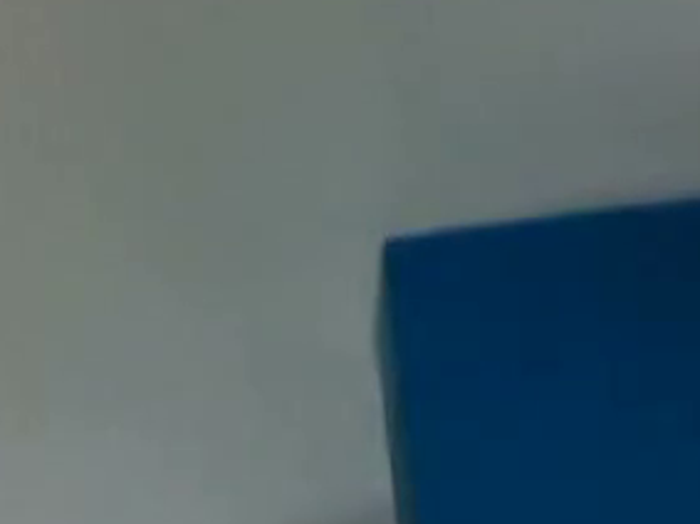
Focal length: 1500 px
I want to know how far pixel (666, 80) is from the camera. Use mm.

173 millimetres

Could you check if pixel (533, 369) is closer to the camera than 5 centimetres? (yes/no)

No

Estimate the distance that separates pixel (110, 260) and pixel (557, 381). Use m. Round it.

0.07 metres

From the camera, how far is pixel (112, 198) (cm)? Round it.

17 centimetres

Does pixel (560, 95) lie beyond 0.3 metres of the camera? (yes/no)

No

